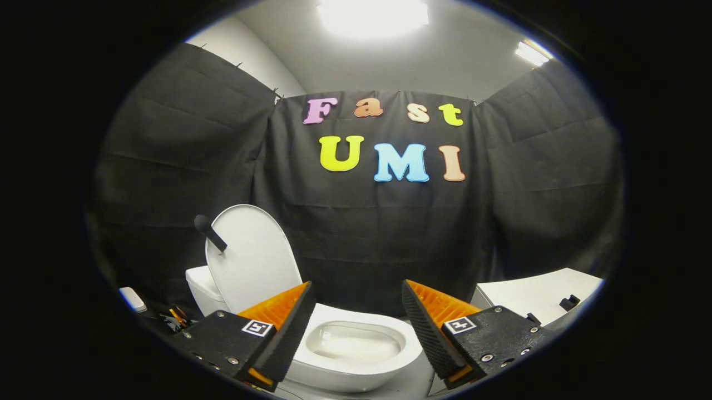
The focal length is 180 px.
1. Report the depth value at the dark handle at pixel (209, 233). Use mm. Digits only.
302
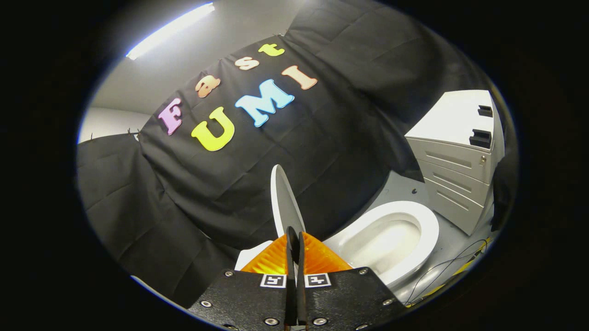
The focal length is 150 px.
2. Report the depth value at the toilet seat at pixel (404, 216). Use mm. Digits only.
406
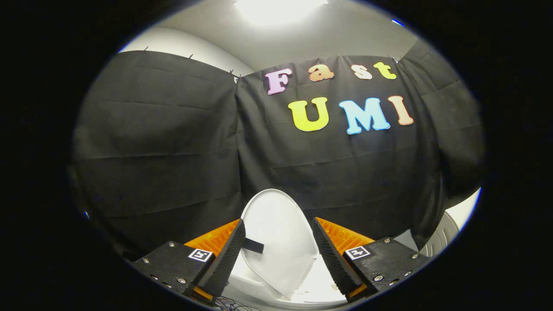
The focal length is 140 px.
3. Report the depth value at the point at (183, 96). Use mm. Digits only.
746
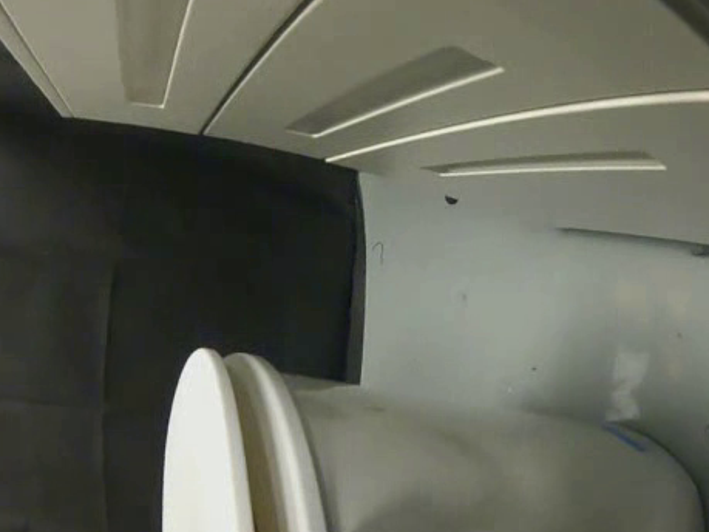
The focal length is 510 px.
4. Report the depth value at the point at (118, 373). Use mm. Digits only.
886
